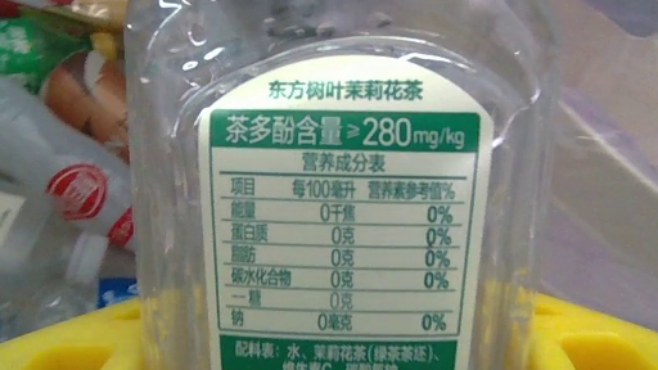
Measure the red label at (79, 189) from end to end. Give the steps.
True size ≈ 3.7 cm
Edges: (66, 167), (95, 215)
Apparent size = √((95 - 66)² + (215 - 167)²) = 56 px
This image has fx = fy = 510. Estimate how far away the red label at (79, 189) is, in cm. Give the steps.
Depth = focal length · true size / apparent size = 510 · 3.7 / 56 = 33.7 cm
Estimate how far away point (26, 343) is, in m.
0.070
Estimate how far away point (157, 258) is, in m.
0.062
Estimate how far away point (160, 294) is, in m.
0.062
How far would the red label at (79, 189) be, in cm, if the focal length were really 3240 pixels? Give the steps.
Depth = focal length · true size / apparent size = 3240 · 3.7 / 56 = 214.1 cm
